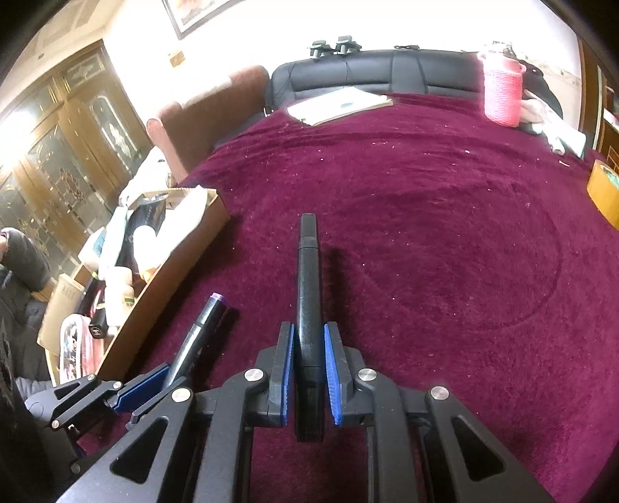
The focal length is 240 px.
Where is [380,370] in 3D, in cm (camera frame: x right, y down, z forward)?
(4.4, 6.1, 12.6)

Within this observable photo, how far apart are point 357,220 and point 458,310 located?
115 millimetres

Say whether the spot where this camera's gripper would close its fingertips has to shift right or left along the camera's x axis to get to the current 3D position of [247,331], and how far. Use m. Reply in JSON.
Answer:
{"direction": "left", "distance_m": 0.044}

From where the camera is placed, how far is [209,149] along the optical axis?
1207mm

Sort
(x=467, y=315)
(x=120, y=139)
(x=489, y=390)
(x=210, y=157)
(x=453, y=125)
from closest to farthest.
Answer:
(x=489, y=390)
(x=467, y=315)
(x=453, y=125)
(x=210, y=157)
(x=120, y=139)

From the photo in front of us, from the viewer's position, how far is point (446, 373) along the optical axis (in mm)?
112

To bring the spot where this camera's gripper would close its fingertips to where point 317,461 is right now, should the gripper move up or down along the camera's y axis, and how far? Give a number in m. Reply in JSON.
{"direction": "down", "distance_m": 0.072}

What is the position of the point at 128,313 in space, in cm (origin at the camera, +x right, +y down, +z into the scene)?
(-15.3, 4.0, 16.1)

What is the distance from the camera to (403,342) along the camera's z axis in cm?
13.2

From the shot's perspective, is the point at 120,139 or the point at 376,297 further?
the point at 120,139

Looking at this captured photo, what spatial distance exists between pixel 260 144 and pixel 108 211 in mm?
2968

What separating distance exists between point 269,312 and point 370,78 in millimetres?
1385

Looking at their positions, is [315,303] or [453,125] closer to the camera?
[315,303]

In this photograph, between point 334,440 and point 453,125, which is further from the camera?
point 453,125

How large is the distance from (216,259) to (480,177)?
302mm

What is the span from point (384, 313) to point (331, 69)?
145.5cm

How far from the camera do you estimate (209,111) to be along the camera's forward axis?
1.10 metres

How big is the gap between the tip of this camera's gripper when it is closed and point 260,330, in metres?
0.05

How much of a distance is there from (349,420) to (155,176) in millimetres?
2368

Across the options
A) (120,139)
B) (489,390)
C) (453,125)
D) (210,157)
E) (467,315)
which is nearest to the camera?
(489,390)

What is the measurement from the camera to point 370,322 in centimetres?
14.7

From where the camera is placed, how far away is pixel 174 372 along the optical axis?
13.5cm

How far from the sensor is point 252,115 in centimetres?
137.1

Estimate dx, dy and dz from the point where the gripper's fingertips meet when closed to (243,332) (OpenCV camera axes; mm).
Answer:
(-47, 12, 38)

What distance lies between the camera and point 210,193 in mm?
234

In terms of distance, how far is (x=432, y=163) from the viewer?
0.766 feet

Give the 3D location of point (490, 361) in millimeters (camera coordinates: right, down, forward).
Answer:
(113, 58, 104)
